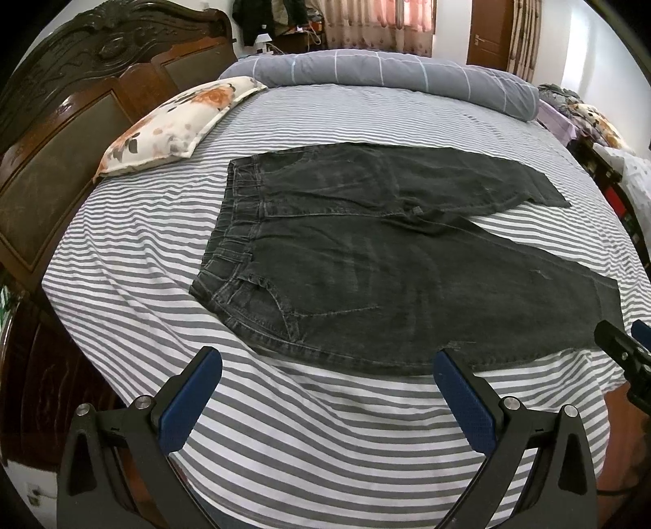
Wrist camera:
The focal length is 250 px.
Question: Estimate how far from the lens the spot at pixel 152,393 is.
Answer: About 23 cm from the camera.

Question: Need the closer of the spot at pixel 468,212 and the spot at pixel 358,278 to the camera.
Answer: The spot at pixel 358,278 is closest.

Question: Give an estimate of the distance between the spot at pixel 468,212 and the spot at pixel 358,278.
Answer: That's roughly 25 cm.

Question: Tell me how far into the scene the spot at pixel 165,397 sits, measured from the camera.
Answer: The spot at pixel 165,397 sits about 7 cm away.

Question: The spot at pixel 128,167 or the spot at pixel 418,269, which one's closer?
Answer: Should be the spot at pixel 418,269.

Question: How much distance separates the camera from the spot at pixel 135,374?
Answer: Roughly 24 cm from the viewpoint.

